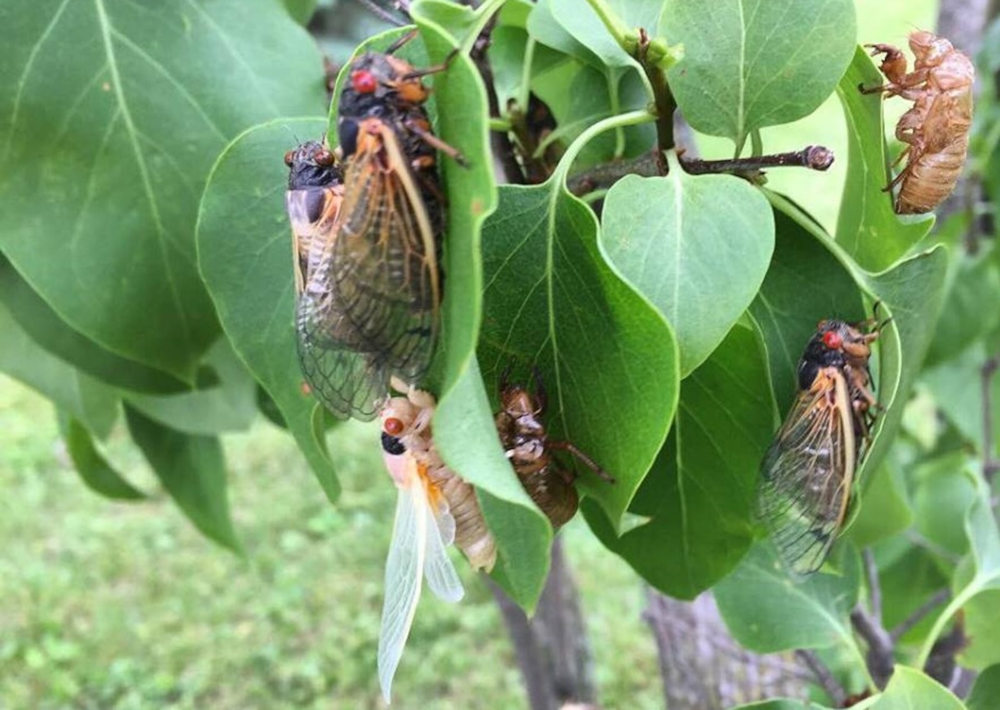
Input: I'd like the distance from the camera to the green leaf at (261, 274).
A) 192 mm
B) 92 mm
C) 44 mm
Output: A)
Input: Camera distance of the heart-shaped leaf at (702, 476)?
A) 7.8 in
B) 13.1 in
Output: A)
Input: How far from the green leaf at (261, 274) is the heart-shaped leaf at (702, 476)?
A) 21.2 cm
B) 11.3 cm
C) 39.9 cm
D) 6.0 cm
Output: D)
